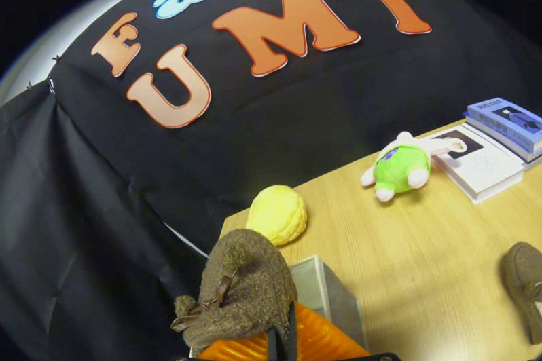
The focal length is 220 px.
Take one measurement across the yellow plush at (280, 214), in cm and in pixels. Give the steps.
Real size: about 14.3 cm
Edges: (254, 199), (305, 229)
Apparent size = sqrt((305 - 254)^2 + (229 - 199)^2) = 59 px
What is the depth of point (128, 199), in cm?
74.0
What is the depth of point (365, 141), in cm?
64.8
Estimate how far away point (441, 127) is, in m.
0.528
